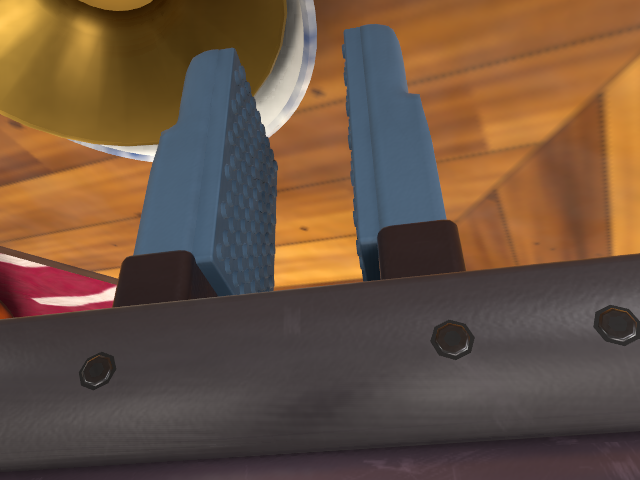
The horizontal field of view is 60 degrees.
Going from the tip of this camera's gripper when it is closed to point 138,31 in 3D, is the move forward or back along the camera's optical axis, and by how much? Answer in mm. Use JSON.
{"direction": "forward", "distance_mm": 72}

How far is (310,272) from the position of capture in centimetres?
39.1

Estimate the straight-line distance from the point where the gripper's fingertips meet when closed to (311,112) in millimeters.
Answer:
138

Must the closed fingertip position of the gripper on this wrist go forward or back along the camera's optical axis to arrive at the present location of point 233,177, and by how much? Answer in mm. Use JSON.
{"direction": "back", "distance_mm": 26}

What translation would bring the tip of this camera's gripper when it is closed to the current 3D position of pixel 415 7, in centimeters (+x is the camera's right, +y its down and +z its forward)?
(3.9, -5.7, 8.2)

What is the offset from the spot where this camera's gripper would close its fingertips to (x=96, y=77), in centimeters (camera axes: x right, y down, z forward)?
(-7.9, -2.9, 7.6)

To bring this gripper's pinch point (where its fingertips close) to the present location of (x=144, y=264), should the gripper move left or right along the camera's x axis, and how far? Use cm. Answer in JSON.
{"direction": "left", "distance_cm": 2.3}

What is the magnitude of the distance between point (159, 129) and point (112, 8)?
0.149 feet

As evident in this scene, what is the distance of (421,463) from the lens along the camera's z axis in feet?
0.187

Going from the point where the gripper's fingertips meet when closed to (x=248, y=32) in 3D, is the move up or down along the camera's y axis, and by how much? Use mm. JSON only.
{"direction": "up", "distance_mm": 38}

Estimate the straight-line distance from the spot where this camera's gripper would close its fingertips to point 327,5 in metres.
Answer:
0.105

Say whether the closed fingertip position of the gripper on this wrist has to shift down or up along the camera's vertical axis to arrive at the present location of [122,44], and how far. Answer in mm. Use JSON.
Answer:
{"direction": "up", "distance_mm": 40}

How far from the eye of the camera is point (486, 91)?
9.36 inches

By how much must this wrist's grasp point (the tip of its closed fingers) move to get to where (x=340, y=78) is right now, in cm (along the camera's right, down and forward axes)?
(1.2, -4.0, 11.5)

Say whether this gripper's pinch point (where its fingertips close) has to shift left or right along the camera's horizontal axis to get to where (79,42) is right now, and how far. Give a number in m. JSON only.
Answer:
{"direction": "left", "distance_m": 0.082}

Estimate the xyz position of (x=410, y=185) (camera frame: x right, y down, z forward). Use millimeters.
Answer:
(14, -8, 85)

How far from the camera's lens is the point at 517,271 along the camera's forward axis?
67 millimetres

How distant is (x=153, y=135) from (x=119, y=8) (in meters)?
0.046

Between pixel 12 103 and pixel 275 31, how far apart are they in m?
0.099

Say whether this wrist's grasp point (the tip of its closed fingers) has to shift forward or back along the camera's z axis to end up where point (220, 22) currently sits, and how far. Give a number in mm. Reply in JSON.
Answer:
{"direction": "forward", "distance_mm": 60}
